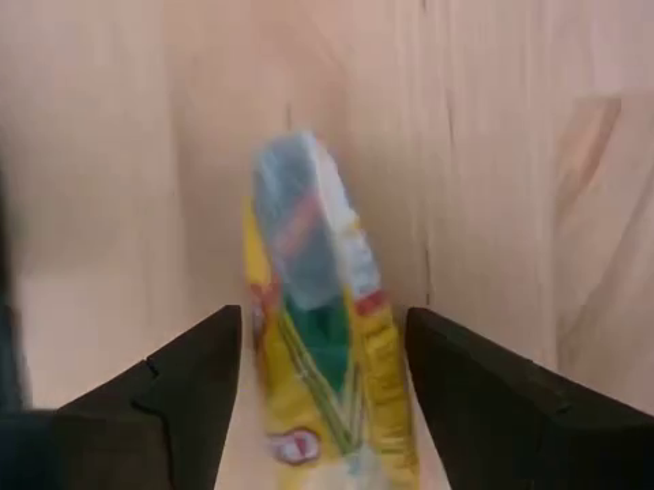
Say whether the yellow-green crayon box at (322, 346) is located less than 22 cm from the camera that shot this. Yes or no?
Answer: yes
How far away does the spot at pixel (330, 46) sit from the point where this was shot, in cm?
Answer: 10.9
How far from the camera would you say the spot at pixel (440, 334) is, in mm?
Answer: 92
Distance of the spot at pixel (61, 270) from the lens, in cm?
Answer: 12.3
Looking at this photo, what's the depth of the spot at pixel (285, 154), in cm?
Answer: 9.3
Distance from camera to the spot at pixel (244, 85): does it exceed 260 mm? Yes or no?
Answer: no
